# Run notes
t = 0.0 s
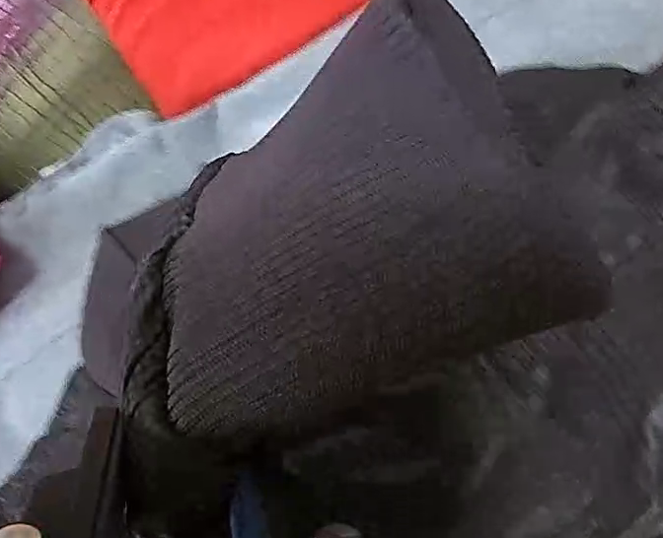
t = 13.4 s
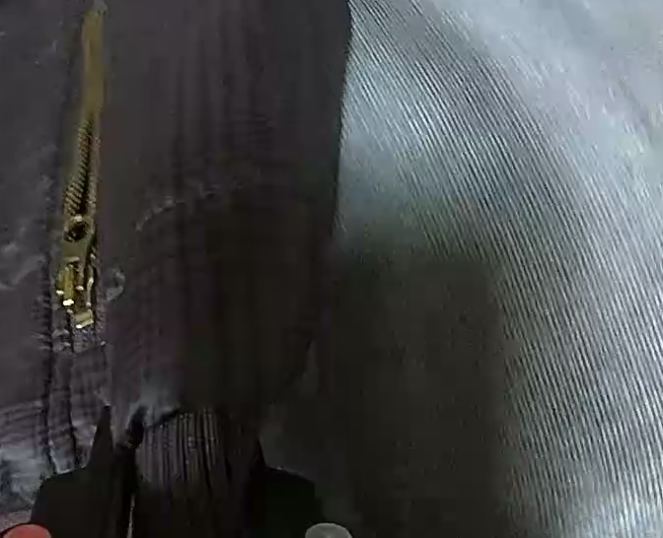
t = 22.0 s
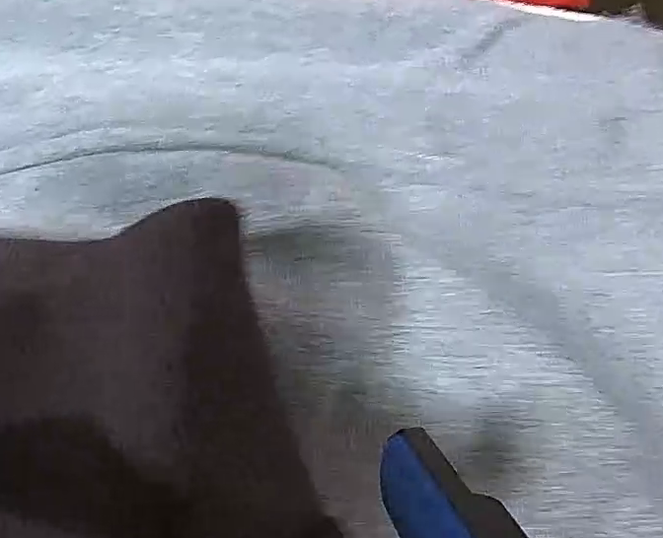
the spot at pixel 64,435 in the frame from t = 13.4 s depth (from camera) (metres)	0.14
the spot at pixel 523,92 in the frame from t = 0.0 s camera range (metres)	0.27
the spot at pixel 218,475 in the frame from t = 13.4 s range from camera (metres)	0.09
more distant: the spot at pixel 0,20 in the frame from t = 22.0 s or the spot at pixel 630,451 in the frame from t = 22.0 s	spot at pixel 0,20 in the frame from t = 22.0 s
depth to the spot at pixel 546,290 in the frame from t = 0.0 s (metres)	0.09
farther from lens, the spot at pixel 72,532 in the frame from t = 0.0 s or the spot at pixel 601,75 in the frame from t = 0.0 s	spot at pixel 601,75 in the frame from t = 0.0 s
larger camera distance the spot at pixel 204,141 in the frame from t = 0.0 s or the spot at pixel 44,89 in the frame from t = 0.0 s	spot at pixel 44,89 in the frame from t = 0.0 s
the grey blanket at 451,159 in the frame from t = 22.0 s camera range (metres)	0.21
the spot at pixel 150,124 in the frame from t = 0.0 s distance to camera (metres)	0.45
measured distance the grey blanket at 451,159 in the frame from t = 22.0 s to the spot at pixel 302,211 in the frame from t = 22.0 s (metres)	0.06
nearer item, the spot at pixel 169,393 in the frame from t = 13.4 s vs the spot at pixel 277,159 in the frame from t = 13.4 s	spot at pixel 169,393 in the frame from t = 13.4 s
